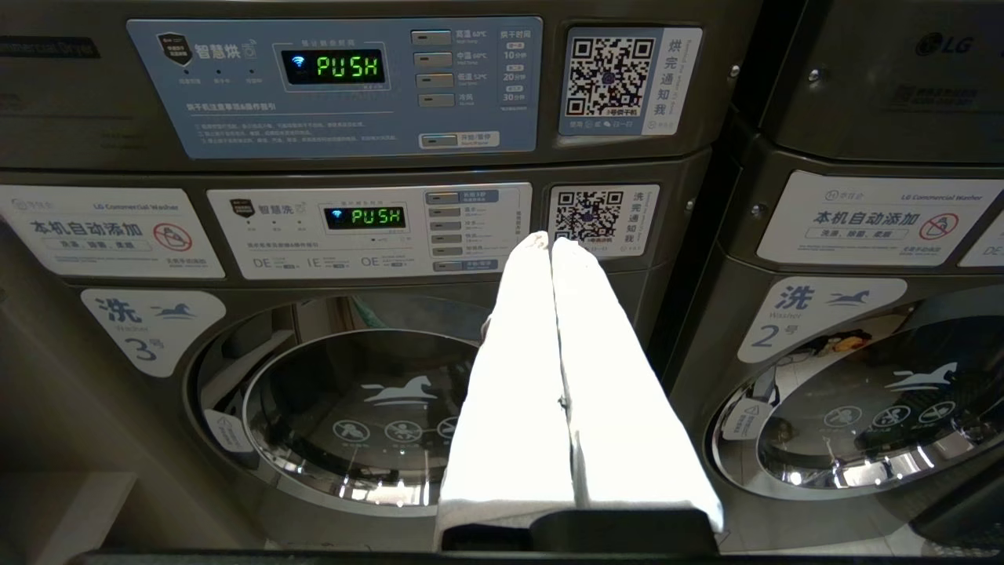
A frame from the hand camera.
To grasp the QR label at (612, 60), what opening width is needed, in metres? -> I'd put it at 0.064m.
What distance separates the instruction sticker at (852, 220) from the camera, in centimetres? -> Maybe 50.9cm.
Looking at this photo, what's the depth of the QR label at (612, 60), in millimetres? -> Looks like 391mm.
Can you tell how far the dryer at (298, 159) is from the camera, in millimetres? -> Roughly 424mm.
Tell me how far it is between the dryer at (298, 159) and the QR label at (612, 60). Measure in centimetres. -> Estimated: 26.2cm.
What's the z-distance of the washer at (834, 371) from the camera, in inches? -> Its depth is about 27.9in.
